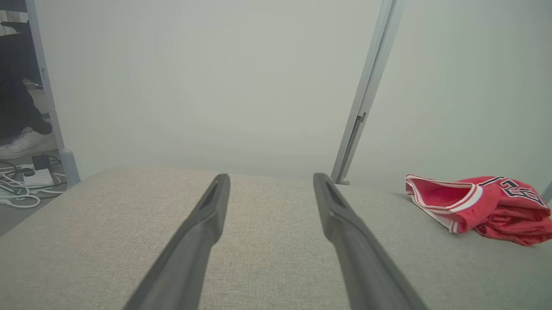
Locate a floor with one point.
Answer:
(13,217)

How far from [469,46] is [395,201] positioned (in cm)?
60.0

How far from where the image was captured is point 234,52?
62.2 cm

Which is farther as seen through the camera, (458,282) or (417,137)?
(417,137)

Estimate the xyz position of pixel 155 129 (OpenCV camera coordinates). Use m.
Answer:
(-0.393, -0.070, 0.695)

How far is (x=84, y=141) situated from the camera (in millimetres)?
694

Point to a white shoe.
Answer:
(26,144)

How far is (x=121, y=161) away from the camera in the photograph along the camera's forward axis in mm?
734

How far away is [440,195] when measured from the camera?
453 mm

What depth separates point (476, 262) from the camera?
0.312 metres

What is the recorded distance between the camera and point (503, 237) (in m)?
0.378

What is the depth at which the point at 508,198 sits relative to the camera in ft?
1.206

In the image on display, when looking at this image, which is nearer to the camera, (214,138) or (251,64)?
(251,64)

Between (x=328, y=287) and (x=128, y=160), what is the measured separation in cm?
76.0

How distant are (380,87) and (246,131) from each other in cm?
46.5

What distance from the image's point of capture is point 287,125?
0.721 metres

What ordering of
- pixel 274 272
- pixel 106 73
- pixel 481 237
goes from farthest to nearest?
pixel 106 73 > pixel 481 237 > pixel 274 272

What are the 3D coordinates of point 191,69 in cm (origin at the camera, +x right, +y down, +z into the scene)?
(-24.8, -24.0, 63.1)

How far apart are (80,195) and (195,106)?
395 millimetres
